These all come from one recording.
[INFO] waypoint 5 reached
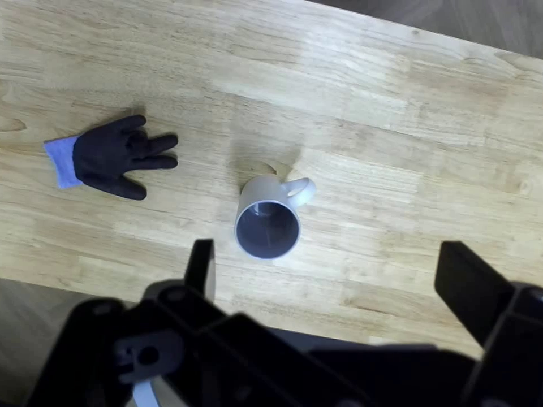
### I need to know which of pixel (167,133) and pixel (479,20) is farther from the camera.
pixel (479,20)

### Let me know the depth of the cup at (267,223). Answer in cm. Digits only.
62.0

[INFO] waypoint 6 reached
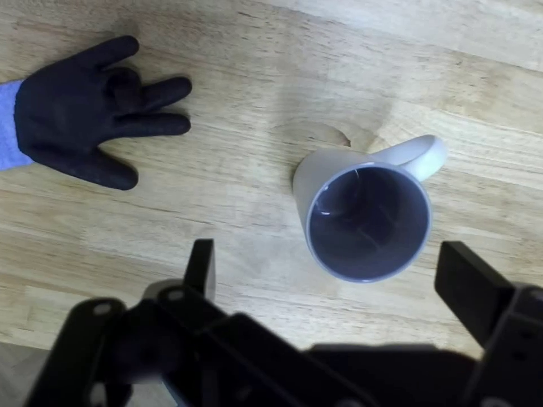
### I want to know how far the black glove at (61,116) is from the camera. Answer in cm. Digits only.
34.8

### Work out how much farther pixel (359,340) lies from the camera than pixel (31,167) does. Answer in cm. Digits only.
7.4

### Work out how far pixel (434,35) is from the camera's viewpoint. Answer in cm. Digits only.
37.2

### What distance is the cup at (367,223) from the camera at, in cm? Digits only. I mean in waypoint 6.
35.2

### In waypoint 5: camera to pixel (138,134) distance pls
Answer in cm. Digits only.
58.5

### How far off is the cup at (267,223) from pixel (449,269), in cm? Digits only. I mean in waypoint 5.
47.1

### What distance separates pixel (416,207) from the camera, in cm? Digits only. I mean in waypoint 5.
66.3

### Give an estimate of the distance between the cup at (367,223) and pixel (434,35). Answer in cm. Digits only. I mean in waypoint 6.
17.6

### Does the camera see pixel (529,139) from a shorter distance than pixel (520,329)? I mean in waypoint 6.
no

